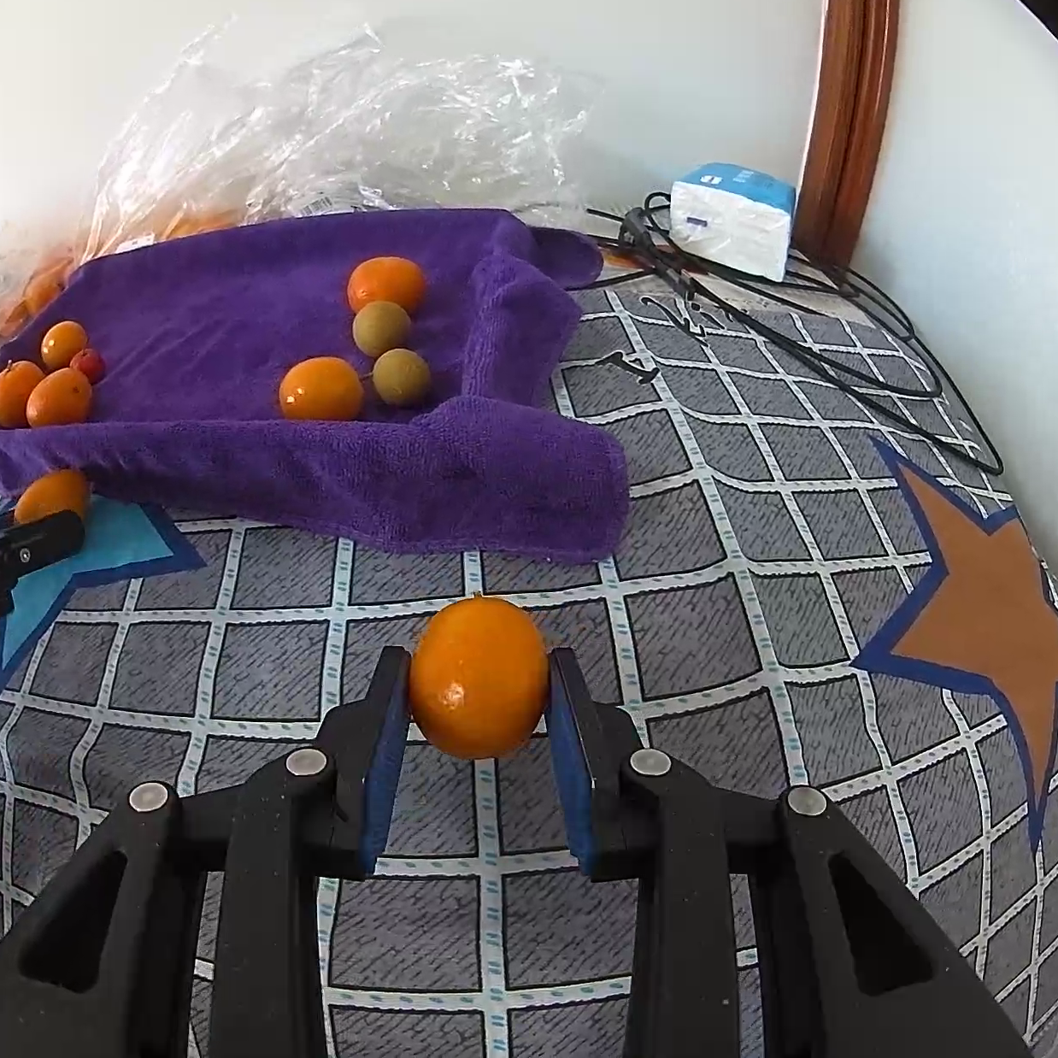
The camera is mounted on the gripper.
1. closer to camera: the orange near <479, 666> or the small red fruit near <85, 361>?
orange
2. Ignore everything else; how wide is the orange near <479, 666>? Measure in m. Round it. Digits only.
0.03
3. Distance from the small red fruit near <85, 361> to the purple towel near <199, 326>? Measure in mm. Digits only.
75
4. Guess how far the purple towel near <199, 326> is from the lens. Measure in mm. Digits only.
267
